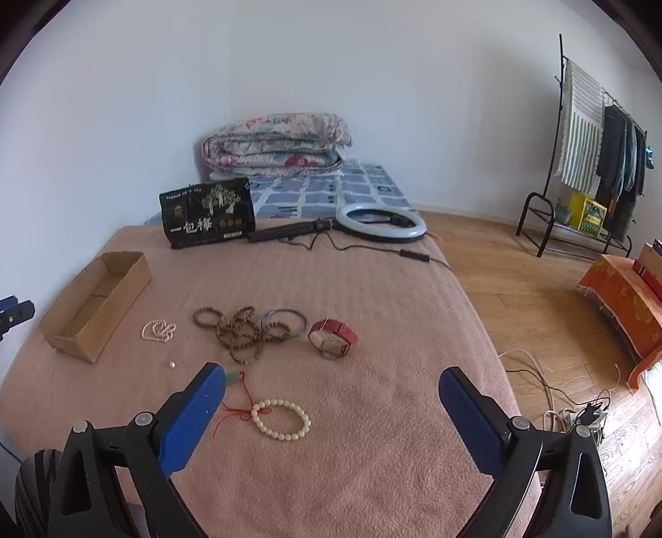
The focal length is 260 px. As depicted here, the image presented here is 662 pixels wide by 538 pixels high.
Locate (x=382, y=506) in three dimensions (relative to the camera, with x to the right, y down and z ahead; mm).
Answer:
(52, 232, 173)

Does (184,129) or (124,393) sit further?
(184,129)

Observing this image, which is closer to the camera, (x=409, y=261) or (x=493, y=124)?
(x=409, y=261)

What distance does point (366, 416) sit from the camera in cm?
26.4

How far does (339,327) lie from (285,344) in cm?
9.1

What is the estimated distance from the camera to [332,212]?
0.816 meters

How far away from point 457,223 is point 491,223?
1.279ft

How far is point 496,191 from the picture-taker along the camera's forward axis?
5.465ft

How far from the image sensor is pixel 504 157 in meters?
1.513

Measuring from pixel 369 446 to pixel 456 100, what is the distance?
1933 millimetres

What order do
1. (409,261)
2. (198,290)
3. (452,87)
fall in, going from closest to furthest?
1. (198,290)
2. (409,261)
3. (452,87)

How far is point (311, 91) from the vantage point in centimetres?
139.0

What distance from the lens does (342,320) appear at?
39.9cm

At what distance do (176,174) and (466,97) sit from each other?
182.0 centimetres

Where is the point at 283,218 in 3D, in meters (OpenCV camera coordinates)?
(-0.134, -0.142, 0.722)

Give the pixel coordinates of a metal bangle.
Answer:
(283, 323)

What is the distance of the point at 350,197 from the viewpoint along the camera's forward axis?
0.955 meters

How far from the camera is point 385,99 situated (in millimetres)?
1411
